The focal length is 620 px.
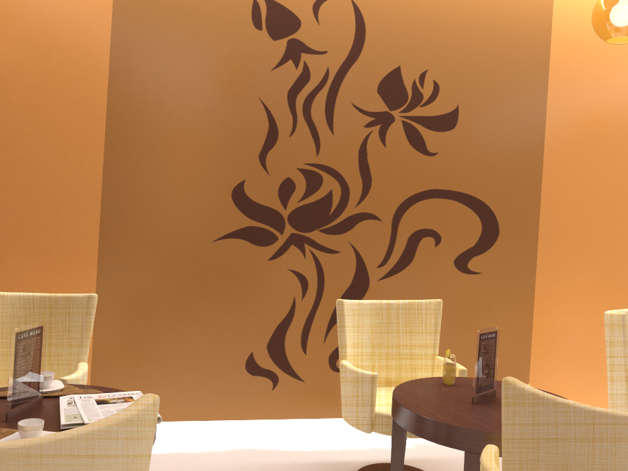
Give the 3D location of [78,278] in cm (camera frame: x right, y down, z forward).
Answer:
(-146, 27, 387)

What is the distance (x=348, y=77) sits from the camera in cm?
420

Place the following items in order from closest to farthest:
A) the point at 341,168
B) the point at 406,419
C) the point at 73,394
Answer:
the point at 73,394 < the point at 406,419 < the point at 341,168

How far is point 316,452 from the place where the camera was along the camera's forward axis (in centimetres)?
391

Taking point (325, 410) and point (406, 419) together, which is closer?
point (406, 419)

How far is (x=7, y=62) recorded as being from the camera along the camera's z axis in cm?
373

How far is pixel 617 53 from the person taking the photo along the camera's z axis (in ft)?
15.3

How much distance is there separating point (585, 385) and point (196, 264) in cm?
309

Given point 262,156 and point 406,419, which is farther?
point 262,156

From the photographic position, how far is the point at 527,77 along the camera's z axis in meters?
4.51

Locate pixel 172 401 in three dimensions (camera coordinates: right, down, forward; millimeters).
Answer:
(-918, 1071, 4033)

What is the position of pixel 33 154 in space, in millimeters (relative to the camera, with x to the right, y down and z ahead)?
(-1713, -493, 3781)

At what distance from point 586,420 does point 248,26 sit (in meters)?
3.22

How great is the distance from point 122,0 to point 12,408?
8.66 feet

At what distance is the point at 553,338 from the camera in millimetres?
4648

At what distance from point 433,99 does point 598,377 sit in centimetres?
249

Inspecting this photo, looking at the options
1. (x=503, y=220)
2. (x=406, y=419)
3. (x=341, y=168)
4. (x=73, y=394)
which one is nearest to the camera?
(x=73, y=394)

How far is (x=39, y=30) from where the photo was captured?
376cm

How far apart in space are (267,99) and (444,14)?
1.43 m

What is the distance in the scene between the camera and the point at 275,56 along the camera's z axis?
13.4 feet

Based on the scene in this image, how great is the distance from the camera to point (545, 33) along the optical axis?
14.9ft

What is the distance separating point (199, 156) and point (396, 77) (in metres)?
1.47
